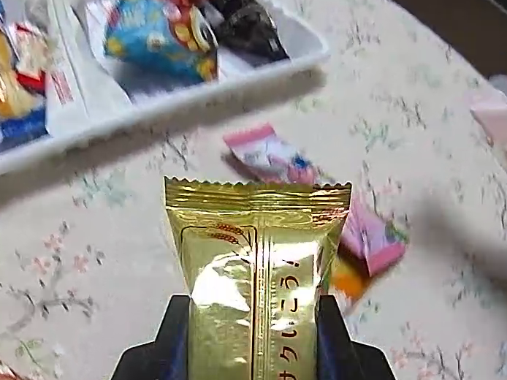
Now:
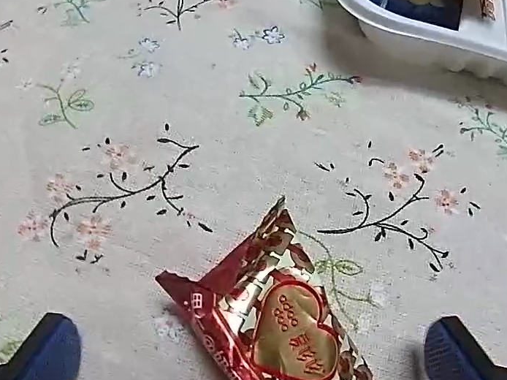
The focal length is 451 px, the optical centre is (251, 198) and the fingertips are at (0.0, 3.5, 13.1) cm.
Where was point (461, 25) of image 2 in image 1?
[48, 126]
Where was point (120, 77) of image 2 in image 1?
out of view
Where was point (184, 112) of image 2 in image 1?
out of view
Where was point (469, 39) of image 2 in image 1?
[48, 141]
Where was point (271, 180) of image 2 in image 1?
out of view
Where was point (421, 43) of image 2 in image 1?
[22, 160]
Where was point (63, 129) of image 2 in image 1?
out of view
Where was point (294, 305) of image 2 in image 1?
out of view
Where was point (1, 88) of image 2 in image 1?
out of view
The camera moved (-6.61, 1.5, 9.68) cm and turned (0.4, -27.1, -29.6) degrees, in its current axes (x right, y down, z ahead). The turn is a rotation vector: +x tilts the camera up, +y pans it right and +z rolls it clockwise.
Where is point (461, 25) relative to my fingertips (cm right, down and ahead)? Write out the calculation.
In image 1: (48, 126)
Lens distortion: too large to triangulate
Estimated depth ≈ 19.9 cm
Right of the camera ≈ 10.6 cm
Down from the camera ≈ -8.7 cm
From the fingertips = (right, down, depth) − fingertips = (10.6, -8.7, 19.9) − (0.0, 3.5, 13.1) = (10.6, -12.2, 6.8) cm
Is that point where the fingertips would close? no
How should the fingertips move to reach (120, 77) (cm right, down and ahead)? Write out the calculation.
In image 1: out of view, so can't triangulate
Estimated depth ≈ 18.6 cm
Right of the camera ≈ -5.7 cm
Down from the camera ≈ -5.3 cm
From the fingertips = (right, down, depth) − fingertips = (-5.7, -5.3, 18.6) − (0.0, 3.5, 13.1) = (-5.7, -8.8, 5.5) cm
Is that point where the fingertips would close? no
